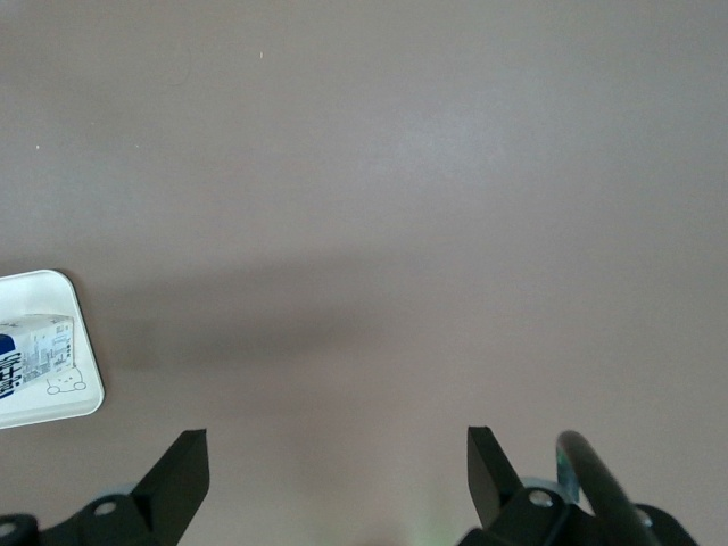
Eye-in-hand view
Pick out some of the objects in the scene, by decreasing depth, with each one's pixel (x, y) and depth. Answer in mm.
1. white plastic tray: [79, 391], 633 mm
2. white blue box: [32, 347], 540 mm

